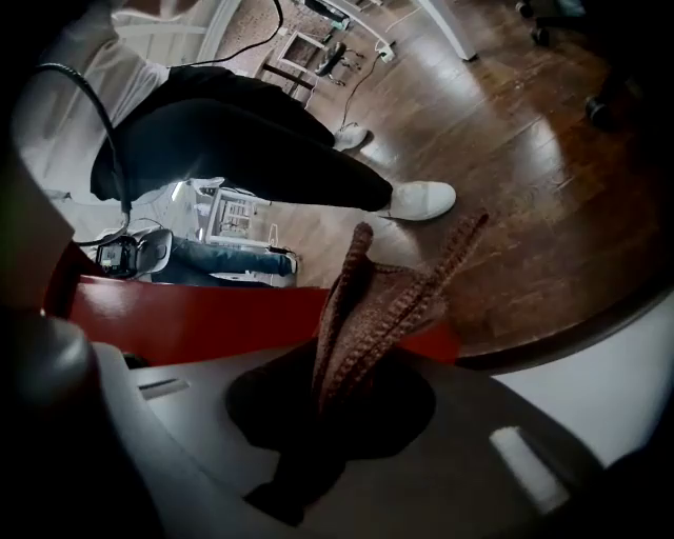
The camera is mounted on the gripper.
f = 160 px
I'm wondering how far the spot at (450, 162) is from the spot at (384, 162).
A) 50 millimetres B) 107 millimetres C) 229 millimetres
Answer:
C
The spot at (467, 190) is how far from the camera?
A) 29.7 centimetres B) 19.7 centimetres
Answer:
A
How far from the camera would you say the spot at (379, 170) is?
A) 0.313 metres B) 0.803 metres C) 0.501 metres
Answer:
C
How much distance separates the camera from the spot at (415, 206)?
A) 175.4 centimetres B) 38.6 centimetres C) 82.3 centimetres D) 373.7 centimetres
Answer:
B
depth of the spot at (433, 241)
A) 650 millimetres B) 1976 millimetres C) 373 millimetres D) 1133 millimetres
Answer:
C
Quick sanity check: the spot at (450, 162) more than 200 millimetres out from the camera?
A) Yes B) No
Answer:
A
